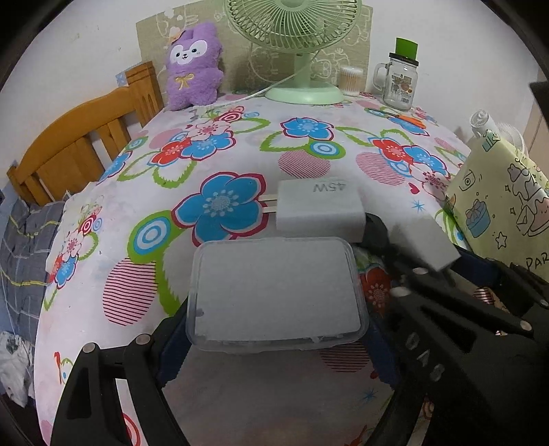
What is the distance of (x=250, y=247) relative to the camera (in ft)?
0.349

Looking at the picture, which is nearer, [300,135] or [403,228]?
[403,228]

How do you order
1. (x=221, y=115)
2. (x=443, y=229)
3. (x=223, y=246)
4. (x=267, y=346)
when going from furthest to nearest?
(x=221, y=115) > (x=443, y=229) > (x=223, y=246) > (x=267, y=346)

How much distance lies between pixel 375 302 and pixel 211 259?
10.0 cm

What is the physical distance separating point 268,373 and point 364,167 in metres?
0.205

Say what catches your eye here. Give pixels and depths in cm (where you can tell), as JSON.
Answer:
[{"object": "wooden chair", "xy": [79, 148]}, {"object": "cotton swab tub", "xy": [350, 81], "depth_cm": 36.7}, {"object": "glass jar mug", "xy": [400, 82]}, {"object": "purple plush", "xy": [194, 65]}, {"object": "lid", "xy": [276, 292], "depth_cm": 9.3}, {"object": "green fan", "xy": [302, 93], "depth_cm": 32.7}]

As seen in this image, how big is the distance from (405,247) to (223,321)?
0.114m

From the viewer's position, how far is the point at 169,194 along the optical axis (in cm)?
18.5

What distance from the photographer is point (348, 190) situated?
133 millimetres

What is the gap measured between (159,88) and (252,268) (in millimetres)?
574

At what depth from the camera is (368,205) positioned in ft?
0.550

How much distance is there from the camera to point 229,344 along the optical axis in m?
0.080

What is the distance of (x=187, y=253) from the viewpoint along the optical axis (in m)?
0.144

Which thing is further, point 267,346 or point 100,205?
point 100,205

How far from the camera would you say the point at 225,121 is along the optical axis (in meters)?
0.288

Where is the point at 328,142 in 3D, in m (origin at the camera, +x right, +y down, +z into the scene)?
(0.064, -0.120, 0.235)

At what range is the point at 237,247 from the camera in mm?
106

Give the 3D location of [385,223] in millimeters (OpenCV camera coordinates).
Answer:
(88, -13, 156)
